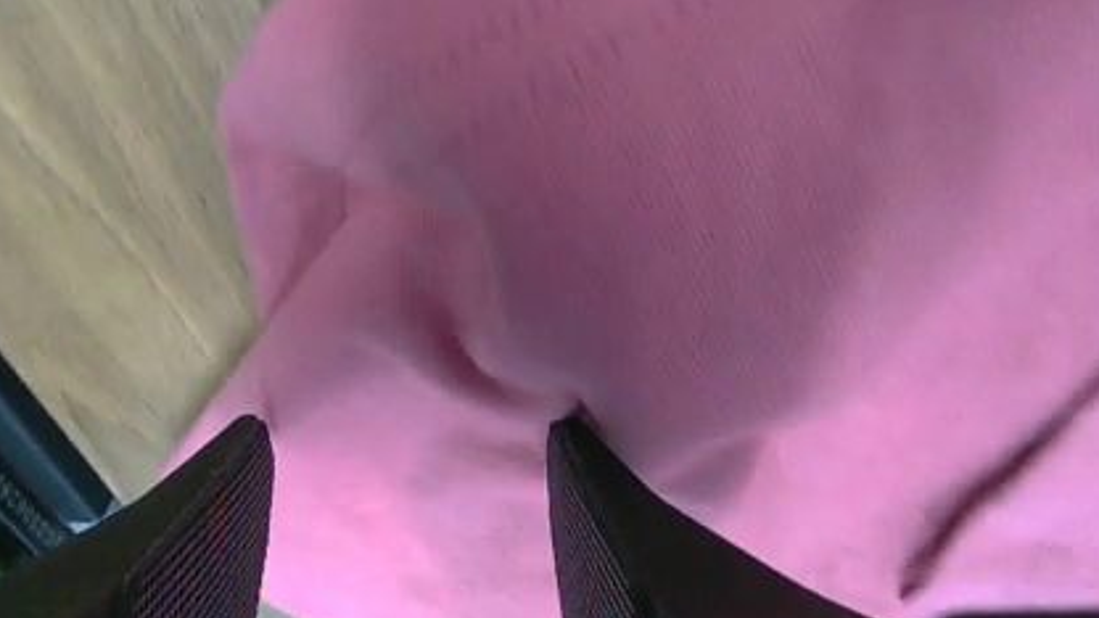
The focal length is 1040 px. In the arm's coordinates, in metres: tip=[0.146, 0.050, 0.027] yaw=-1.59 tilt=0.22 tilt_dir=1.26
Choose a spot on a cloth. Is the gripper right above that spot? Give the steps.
Cloth: pixel (775, 88)
Going straight down, the gripper lands at: (408, 419)
Offset right in the picture ≈ 0.040 m
Offset up in the picture ≈ 0.057 m
Picture right, in the arm's axes = (cos(yaw), sin(yaw)) = (cos(-1.59), sin(-1.59)) = (-0.019, -1.000)
Picture up, in the arm's axes = (-sin(yaw), cos(yaw)) = (1.000, -0.019)
Move = offset right × picture right + offset up × picture up = 0.040 × (-0.019, -1.000) + 0.057 × (1.000, -0.019) = (0.056, -0.041) m
Target = tip + move = (0.146, 0.050) + (0.056, -0.041) = (0.202, 0.009) m
Length of the move = √(0.056² + (-0.041)²) = 0.069 m
Lined up (within 0.02 m)? 0.069 ≥ 0.02, so no
